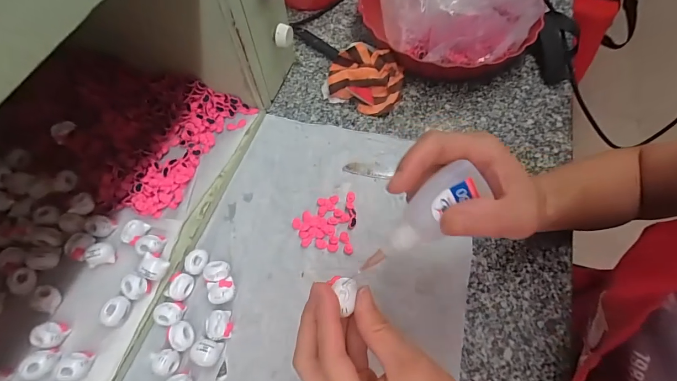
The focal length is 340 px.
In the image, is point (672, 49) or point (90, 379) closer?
point (90, 379)

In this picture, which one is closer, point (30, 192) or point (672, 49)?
point (30, 192)

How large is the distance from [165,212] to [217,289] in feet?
0.34

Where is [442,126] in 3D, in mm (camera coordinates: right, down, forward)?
(134, -83, 436)

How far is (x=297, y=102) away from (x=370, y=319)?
33.0cm

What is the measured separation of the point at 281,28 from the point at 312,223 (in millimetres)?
229

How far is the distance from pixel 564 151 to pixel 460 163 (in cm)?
29.1

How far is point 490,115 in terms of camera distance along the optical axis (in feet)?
1.44

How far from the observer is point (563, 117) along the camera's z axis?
0.44 m

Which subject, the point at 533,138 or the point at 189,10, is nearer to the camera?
the point at 189,10

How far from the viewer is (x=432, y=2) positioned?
16.74 inches

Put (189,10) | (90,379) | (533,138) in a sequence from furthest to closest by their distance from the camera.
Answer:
(533,138)
(189,10)
(90,379)

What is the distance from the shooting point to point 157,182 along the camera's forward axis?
0.38 meters

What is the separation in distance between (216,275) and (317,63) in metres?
0.33

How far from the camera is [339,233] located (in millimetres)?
367

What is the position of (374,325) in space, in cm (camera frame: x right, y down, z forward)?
(2.2, 8.2, 20.5)

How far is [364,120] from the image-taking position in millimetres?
442

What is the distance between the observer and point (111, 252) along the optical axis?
1.102 feet

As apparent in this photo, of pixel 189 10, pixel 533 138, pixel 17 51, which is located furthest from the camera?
pixel 533 138

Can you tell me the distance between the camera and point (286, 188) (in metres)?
0.40

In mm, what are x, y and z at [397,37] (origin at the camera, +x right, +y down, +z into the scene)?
(81, -210, 465)

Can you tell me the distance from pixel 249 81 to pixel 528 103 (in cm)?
36.0

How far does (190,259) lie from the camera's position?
0.34 metres
